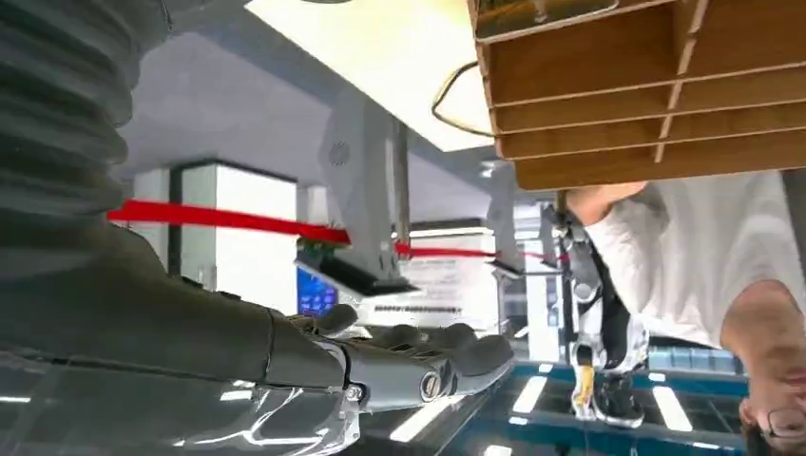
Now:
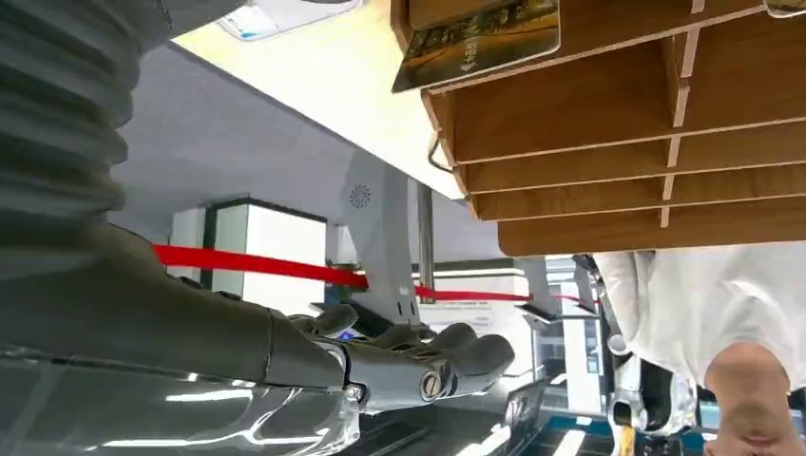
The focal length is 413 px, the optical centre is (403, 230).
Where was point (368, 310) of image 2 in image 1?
[349, 265]
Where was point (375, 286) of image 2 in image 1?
[357, 242]
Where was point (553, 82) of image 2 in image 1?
[578, 35]
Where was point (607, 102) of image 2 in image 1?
[624, 53]
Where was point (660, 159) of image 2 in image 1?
[661, 102]
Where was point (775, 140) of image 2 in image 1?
[752, 86]
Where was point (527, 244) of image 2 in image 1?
[542, 179]
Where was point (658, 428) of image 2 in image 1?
[614, 367]
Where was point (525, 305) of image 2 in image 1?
[494, 261]
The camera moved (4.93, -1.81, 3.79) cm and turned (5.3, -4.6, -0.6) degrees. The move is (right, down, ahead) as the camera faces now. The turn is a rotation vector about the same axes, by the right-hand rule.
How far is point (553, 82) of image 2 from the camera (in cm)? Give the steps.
Match in image 1: (578, 35)
Lens distortion: small
Corrected for the turn = (578, 35) rotated by (-5.3, 4.6, 0.6) degrees = (613, 76)
Disparity in x = 613 - 553 = 60 px
Pixels from centre = 613 - 403 = 210 px
Depth = (focal length * move right - pixels from centre * move ahead) / disparity = (413 * 4.93 - 210 * 3.79) / 60 = (2036.09 - 795.9) / 60 = 1240.19 / 60 = 20.7 cm
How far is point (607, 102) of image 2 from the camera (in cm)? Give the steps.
Match in image 1: (624, 53)
Lens distortion: small
Corrected for the turn = (624, 53) rotated by (-5.3, 4.6, 0.6) degrees = (662, 92)
Disparity in x = 662 - 607 = 55 px
Pixels from centre = 662 - 403 = 259 px
Depth = (focal length * move right - pixels from centre * move ahead) / disparity = (413 * 4.93 - 259 * 3.79) / 55 = (2036.09 - 981.61) / 55 = 1054.48 / 55 = 19.2 cm
